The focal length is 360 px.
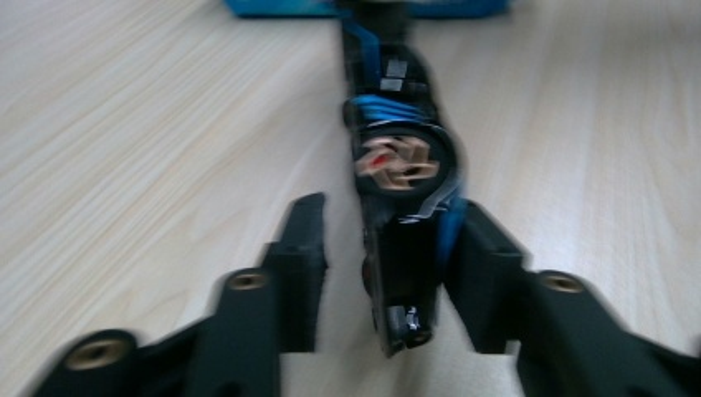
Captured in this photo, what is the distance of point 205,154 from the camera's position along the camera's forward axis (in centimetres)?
18.3

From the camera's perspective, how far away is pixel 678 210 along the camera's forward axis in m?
0.142

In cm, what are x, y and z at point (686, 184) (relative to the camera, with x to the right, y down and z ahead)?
(14.1, -0.6, 14.9)

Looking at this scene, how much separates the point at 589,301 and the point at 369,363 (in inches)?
2.95

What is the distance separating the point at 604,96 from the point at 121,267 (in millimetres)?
243

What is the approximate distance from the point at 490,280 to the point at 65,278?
163mm

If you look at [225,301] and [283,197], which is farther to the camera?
[283,197]

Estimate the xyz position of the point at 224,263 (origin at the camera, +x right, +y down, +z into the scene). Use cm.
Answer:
(-5.1, 2.6, 14.4)

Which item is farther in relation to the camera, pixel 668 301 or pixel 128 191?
pixel 128 191

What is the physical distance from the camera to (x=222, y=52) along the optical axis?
0.787ft

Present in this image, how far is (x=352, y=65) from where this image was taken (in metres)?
0.100

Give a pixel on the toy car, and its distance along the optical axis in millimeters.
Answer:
[400,157], 77 millimeters

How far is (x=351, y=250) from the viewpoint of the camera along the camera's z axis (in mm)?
143

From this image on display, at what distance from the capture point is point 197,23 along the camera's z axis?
26.6 cm

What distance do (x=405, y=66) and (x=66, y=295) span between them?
154 millimetres

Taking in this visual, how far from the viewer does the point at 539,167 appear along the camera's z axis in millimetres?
161

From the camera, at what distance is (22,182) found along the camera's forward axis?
0.593 feet

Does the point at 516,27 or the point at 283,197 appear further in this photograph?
the point at 516,27
